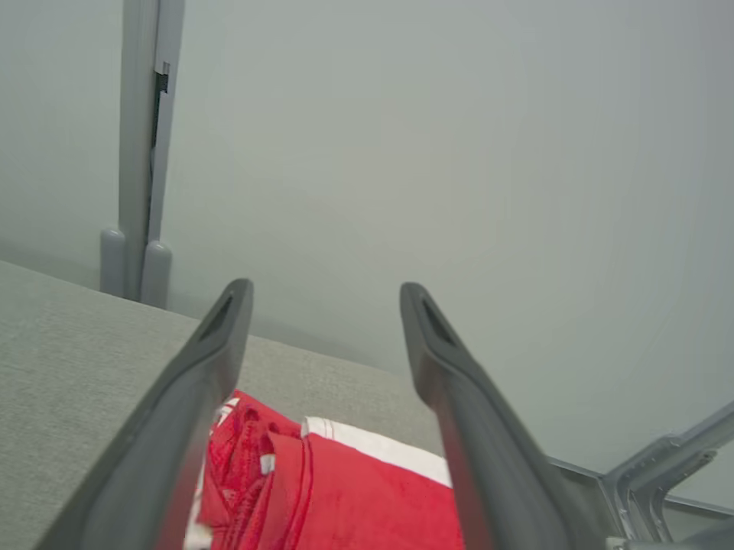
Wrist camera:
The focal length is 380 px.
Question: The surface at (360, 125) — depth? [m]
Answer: about 0.460 metres

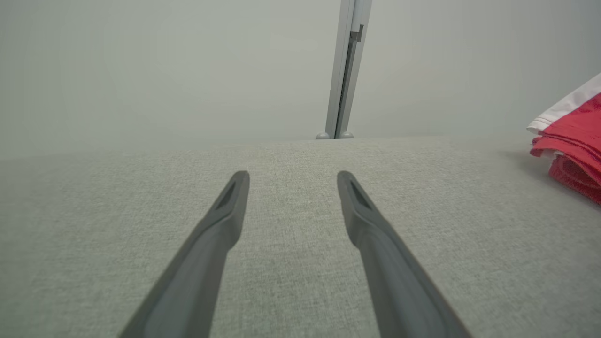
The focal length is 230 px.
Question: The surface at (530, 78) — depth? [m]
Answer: about 0.642 metres

